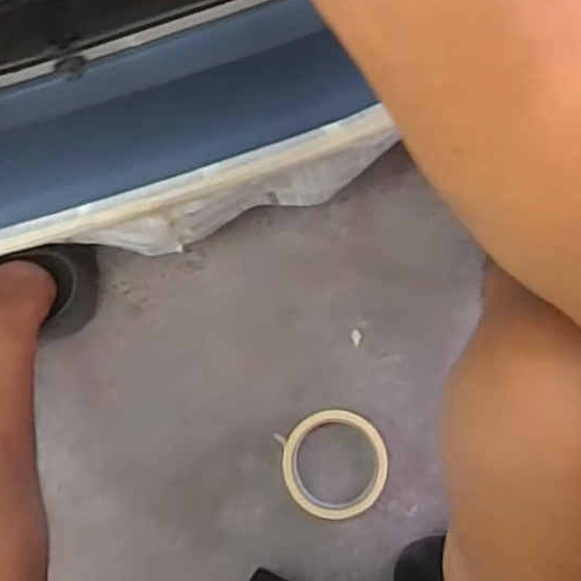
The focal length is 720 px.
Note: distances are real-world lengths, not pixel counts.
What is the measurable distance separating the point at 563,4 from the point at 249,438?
58.8 cm

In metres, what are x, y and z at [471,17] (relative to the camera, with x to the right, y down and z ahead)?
(0.044, -0.066, 0.171)

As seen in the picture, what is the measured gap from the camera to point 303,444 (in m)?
0.69

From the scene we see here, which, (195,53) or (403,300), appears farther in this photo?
(403,300)

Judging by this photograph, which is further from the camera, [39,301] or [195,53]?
[39,301]

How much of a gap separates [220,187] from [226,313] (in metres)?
0.21

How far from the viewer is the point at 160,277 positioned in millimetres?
728

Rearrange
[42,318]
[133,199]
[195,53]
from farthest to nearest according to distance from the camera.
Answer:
[42,318] → [133,199] → [195,53]

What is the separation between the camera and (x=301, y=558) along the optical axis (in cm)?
68.3

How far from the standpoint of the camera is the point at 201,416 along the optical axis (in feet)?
2.37

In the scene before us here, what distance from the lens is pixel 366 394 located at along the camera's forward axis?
693 mm

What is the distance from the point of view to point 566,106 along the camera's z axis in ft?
0.61

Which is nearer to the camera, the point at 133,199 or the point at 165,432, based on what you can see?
the point at 133,199

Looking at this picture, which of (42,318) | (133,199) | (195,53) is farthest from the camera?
(42,318)

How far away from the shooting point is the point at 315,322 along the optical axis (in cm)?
71.4

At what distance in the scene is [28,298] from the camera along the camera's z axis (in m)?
0.67

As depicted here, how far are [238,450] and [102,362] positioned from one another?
6.40 inches

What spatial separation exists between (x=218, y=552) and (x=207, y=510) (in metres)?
0.04

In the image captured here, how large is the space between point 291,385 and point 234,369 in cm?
5.9

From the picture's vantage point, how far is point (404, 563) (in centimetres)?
65.9

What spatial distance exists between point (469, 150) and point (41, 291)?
555 mm

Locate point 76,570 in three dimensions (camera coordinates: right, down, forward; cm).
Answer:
(-20.5, 26.9, 70.8)

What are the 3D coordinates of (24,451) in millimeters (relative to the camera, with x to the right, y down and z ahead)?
(-214, 130, 593)
